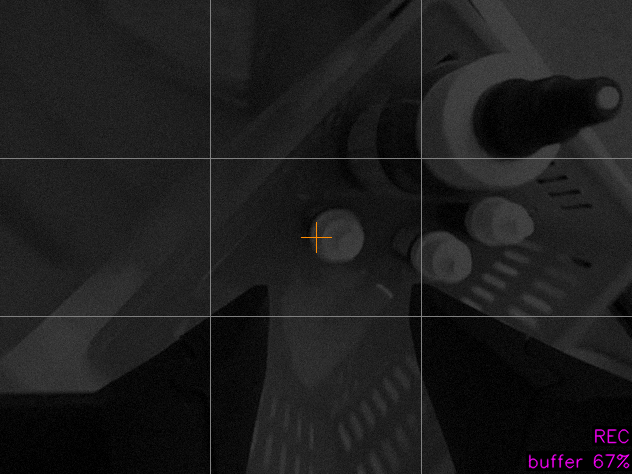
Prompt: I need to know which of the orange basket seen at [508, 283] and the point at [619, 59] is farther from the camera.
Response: point at [619, 59]

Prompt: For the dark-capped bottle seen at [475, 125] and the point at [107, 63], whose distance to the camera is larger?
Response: point at [107, 63]

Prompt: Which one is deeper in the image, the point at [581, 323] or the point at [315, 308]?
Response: point at [315, 308]

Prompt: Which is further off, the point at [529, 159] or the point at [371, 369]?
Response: point at [371, 369]

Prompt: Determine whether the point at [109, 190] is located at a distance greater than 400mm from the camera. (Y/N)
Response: N.

